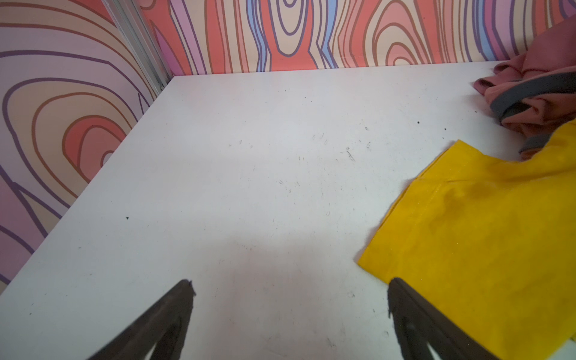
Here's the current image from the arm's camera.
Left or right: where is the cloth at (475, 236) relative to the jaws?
Right.

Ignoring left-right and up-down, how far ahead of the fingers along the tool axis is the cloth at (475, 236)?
5.5 cm.

